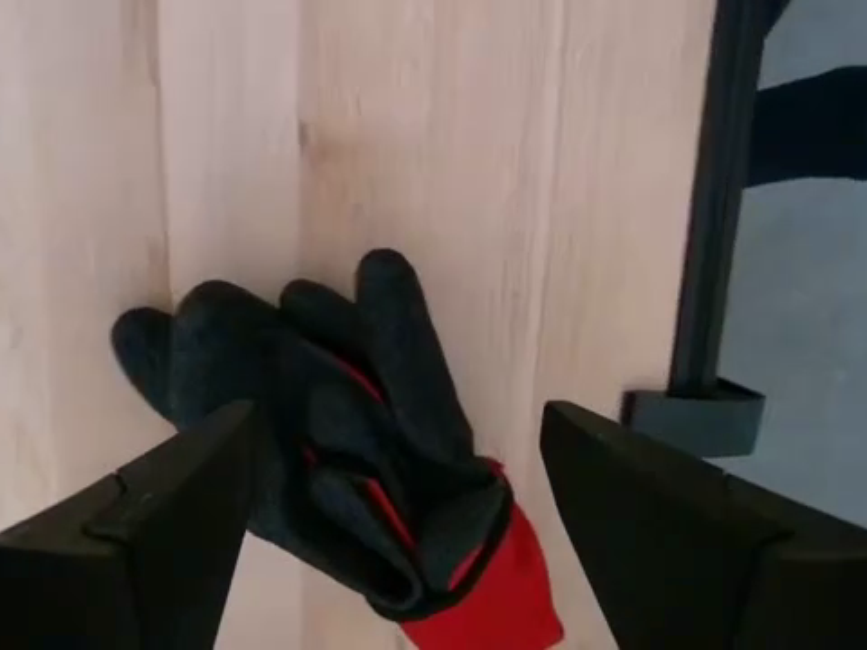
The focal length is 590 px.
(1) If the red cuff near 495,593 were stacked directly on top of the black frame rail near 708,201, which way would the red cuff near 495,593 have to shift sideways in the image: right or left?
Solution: Right.
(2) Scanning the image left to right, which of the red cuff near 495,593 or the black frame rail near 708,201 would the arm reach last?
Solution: The black frame rail.
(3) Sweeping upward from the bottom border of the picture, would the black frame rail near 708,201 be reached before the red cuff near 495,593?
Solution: No.
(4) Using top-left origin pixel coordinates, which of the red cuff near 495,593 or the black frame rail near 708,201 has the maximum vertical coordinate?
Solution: The red cuff.
